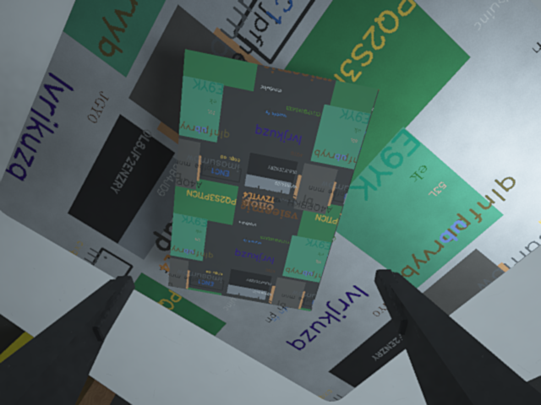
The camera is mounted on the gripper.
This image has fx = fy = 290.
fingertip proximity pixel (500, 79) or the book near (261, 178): The book near (261, 178)
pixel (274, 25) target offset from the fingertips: Right 1 cm, up 11 cm, forward 14 cm
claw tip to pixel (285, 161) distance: 11 cm
